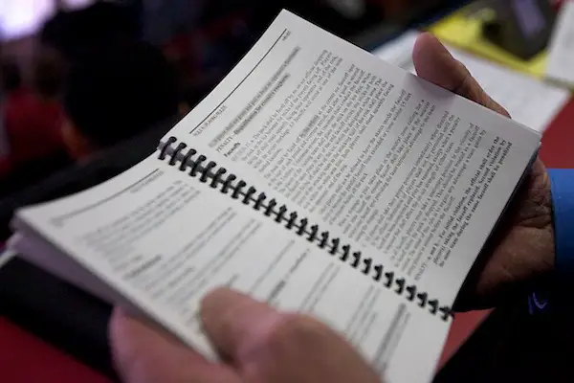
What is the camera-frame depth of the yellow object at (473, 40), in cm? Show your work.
Edge pixels: (427, 28), (544, 74)
Real size parallel to the image plane ≈ 25.5 cm
Size in pixels = √((544 - 427)² + (74 - 28)²) = 126 px
Focal length ≈ 580 px
Distance from the camera = focal length × real size / size in pixels = 580 × 25.5 / 126 = 117.4 cm
